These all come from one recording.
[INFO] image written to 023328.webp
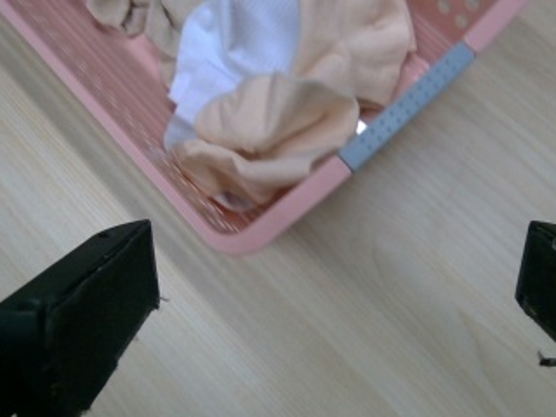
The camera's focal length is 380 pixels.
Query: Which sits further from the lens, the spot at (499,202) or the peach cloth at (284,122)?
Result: spot at (499,202)
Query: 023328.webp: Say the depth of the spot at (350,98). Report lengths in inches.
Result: 7
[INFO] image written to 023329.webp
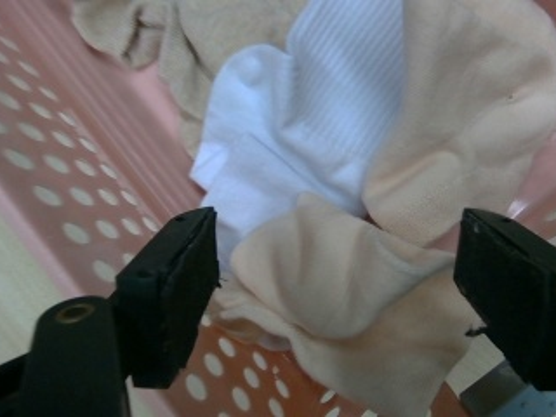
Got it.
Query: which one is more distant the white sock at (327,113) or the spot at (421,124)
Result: white sock at (327,113)
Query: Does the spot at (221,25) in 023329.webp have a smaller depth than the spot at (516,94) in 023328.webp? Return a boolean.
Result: True
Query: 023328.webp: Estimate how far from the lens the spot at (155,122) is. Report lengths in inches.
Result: 10
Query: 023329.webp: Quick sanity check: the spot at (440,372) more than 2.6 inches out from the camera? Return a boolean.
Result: True
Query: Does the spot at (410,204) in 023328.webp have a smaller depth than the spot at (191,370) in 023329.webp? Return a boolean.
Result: False
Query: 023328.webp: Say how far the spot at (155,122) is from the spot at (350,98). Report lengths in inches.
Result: 5
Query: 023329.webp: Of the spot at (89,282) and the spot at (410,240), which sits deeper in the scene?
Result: spot at (410,240)
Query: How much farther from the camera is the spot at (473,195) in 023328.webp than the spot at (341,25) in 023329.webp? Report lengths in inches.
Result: 3
